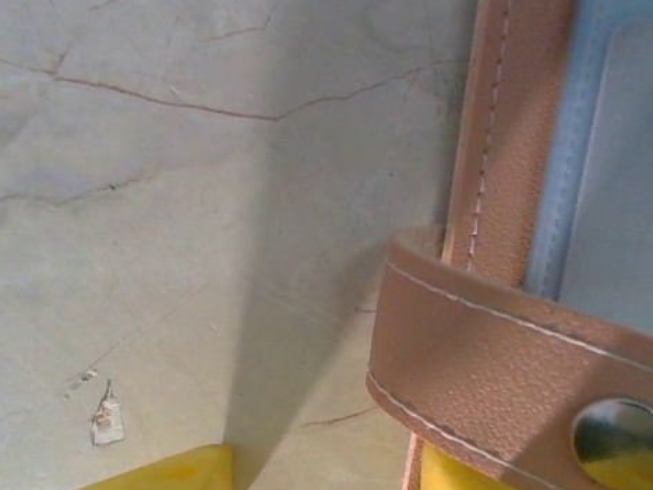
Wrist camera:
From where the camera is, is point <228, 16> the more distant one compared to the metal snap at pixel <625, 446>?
yep

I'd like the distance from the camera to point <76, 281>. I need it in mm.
81

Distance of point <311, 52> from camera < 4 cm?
nope

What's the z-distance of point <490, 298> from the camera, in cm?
6.0

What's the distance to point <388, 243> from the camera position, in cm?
8.3

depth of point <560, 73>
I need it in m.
0.073

